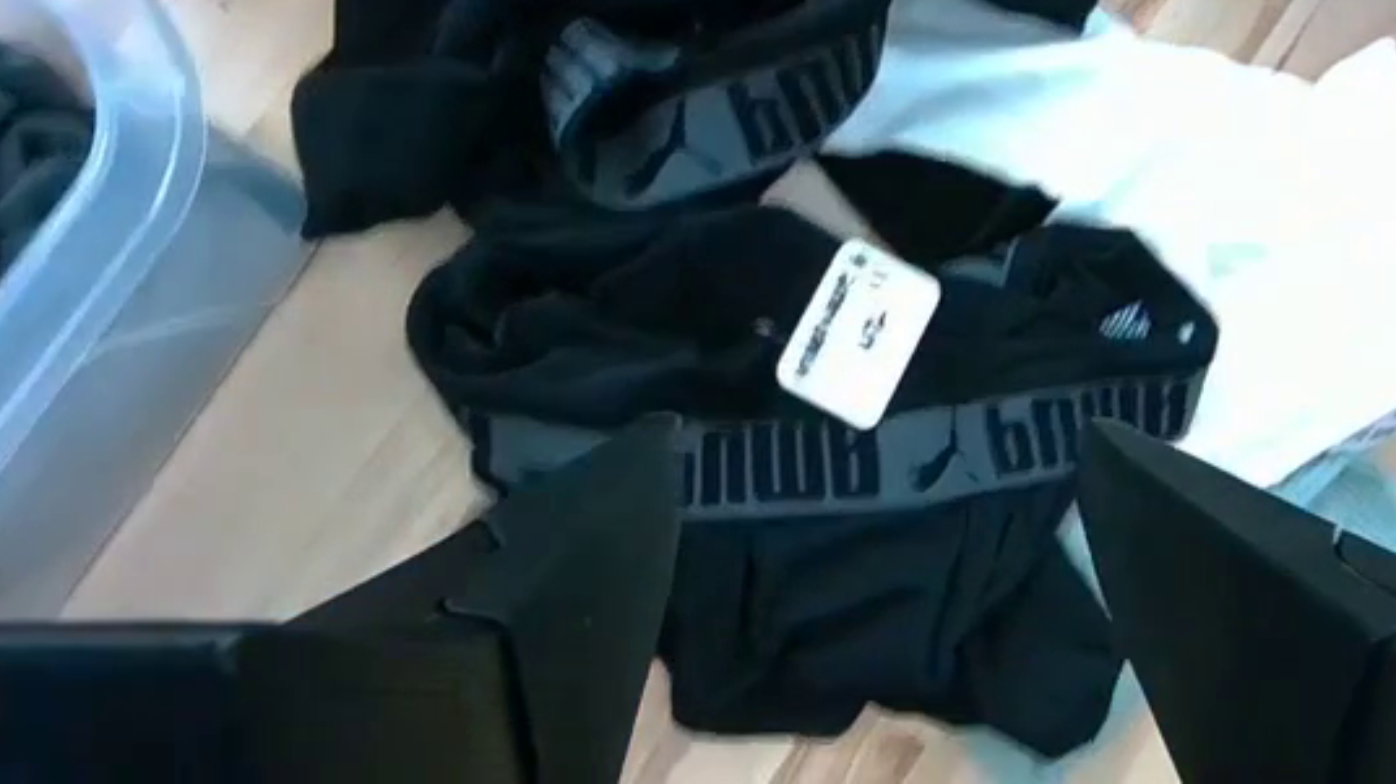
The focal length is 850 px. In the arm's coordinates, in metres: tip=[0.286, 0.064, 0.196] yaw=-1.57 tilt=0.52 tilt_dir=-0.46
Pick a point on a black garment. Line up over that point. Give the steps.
Black garment: at (816, 425)
Spot straight below the gripper: (718, 440)
Offset right in the picture ≈ 0.029 m
Offset up in the picture ≈ 0.004 m
Picture right, in the arm's axes = (cos(yaw), sin(yaw)) = (cos(-1.57), sin(-1.57)) = (0.001, -1.000)
Picture up, in the arm's axes = (-sin(yaw), cos(yaw)) = (1.000, 0.001)
Move = offset right * picture right + offset up * picture up = 0.029 * (0.001, -1.000) + 0.004 * (1.000, 0.001) = (0.004, -0.029) m
Target = tip + move = (0.286, 0.064) + (0.004, -0.029) = (0.290, 0.035) m
Length of the move = sqrt(0.004^2 + (-0.029)^2) = 0.029 m
Already lined up (within 0.02 m)? 0.029 >= 0.02, so no
